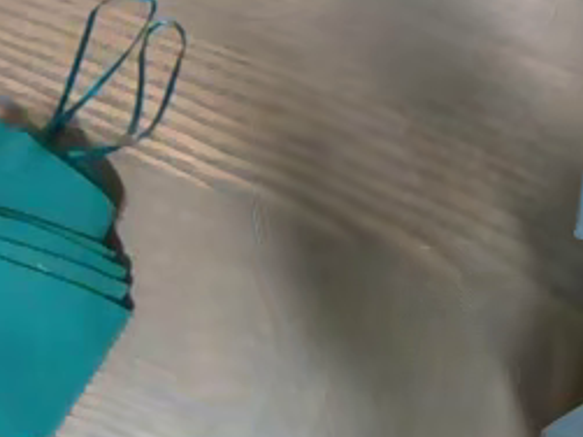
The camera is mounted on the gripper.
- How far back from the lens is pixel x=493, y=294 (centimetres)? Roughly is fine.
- 38 cm
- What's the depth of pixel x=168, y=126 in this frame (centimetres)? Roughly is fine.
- 41 cm
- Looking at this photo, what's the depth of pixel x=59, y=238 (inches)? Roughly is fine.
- 14 in
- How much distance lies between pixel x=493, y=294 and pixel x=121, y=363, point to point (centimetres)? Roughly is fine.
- 18 cm
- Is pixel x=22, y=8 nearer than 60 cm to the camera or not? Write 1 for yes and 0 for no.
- 1
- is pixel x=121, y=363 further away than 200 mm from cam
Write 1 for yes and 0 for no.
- 1
